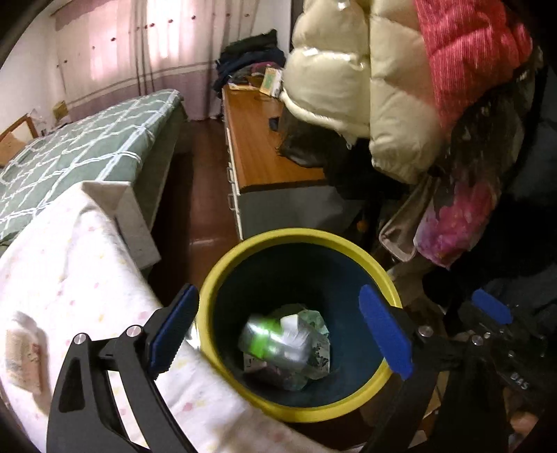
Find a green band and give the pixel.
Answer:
[264, 339]

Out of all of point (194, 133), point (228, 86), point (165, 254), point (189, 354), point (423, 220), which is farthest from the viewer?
point (194, 133)

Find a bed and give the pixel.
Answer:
[87, 146]

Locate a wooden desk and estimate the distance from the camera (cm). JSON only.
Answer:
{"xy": [264, 146], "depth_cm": 72.0}

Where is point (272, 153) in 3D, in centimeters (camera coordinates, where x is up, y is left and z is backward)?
(25.4, 1.2, -68.6)

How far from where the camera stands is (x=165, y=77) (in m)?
1.847

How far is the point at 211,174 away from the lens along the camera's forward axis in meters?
1.661

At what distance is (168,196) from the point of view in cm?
145.2

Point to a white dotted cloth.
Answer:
(69, 278)

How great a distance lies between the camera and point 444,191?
233 mm

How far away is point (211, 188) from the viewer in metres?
1.547

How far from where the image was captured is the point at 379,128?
222 mm

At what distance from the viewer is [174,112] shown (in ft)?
4.479

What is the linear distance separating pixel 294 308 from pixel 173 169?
5.749 ft

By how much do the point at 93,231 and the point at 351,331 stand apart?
39.5cm

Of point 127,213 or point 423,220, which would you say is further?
point 127,213

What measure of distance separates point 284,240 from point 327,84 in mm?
224

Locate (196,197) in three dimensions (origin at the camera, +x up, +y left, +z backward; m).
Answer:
(0.231, 0.577, -1.469)

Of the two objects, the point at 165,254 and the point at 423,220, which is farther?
the point at 165,254

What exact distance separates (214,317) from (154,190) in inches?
38.86

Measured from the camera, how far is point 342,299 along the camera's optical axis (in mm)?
316
